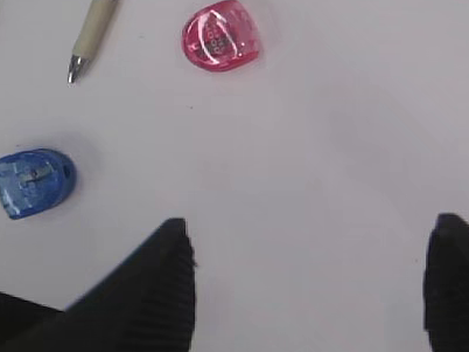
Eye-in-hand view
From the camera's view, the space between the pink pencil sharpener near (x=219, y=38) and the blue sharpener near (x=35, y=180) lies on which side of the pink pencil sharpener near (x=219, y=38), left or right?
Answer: left
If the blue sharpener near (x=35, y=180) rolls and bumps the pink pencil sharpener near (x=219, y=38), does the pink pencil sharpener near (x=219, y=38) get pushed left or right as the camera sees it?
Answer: right
